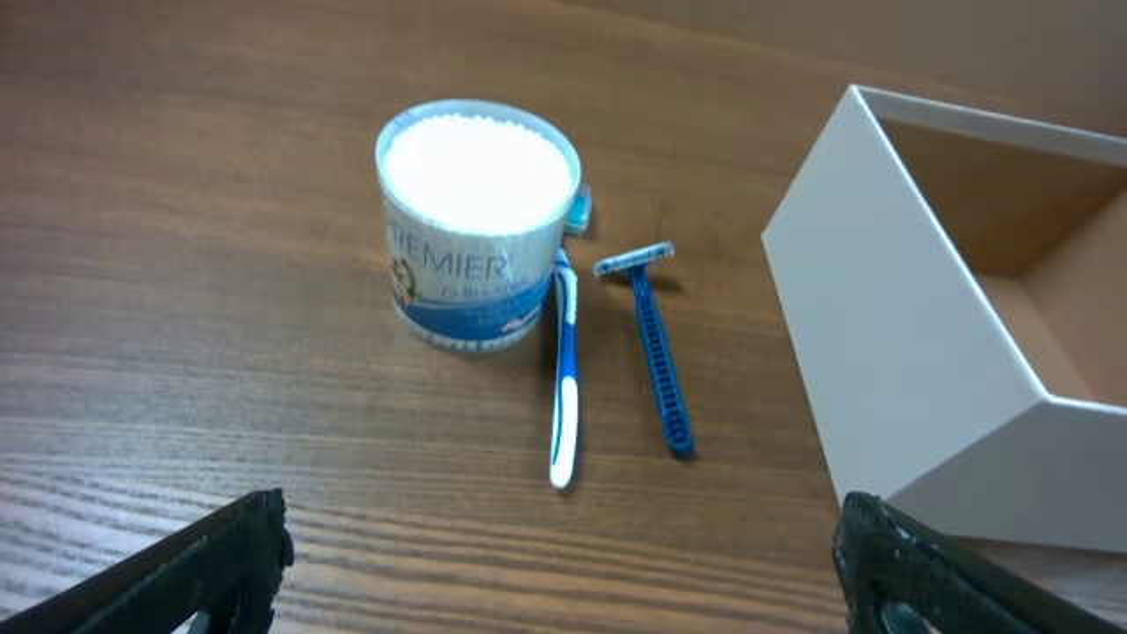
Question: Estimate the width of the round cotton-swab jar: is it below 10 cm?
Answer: Yes.

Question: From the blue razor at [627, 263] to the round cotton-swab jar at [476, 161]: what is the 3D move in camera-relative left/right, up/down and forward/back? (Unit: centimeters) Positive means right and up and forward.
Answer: [-6.7, 3.3, -7.4]

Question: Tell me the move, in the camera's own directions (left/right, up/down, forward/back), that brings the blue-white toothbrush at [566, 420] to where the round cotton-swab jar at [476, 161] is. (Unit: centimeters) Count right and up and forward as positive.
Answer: [-3.5, 10.3, -1.1]

